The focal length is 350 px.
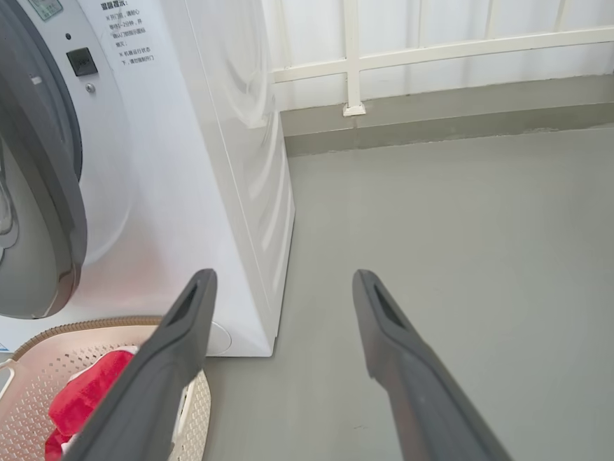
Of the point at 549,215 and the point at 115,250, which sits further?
the point at 549,215

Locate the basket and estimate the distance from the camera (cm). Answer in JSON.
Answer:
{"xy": [57, 334], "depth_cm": 46.0}

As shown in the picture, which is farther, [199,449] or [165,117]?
[199,449]

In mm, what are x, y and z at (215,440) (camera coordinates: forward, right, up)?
(442, -120, -276)

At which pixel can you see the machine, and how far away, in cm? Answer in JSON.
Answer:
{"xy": [176, 148], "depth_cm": 30.3}

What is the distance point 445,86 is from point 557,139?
374 mm

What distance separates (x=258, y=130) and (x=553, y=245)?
0.553 metres

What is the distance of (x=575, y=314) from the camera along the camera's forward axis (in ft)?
1.725

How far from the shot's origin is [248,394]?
0.489 meters

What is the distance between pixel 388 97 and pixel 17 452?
4.147 feet

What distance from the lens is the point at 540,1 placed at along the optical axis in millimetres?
960

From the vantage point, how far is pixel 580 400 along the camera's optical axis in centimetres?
43.1

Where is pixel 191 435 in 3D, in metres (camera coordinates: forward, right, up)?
(0.378, -0.130, -0.232)

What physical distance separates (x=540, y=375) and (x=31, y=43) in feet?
2.181

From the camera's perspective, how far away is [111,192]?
0.355m

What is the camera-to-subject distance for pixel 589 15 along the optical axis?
3.184ft

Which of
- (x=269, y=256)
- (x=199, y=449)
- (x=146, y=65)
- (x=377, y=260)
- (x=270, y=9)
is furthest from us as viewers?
(x=270, y=9)

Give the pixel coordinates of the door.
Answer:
(57, 204)

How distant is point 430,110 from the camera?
1.069 m

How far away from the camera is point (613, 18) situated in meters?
0.972
